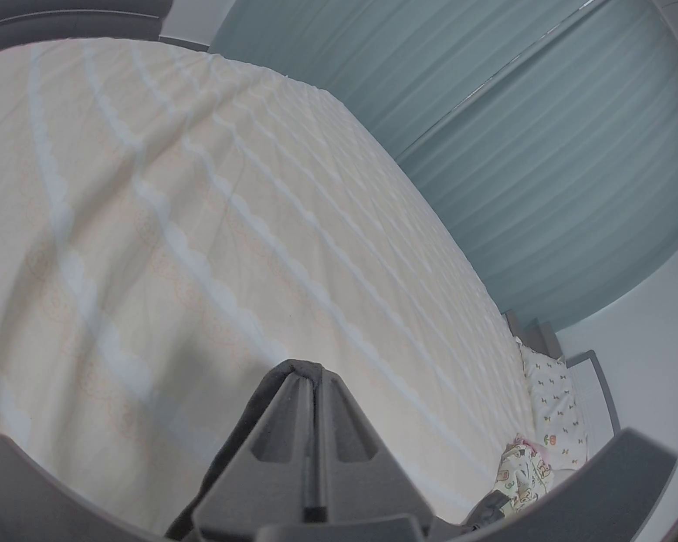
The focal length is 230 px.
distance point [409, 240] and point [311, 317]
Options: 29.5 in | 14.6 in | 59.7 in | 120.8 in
14.6 in
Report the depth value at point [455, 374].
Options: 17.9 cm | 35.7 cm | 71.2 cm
35.7 cm
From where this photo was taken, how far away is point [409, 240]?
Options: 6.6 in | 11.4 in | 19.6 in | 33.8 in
19.6 in
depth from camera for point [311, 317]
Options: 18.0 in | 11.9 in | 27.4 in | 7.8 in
7.8 in
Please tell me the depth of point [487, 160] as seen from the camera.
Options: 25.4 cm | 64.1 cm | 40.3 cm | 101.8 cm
101.8 cm
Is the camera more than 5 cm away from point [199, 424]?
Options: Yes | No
Yes
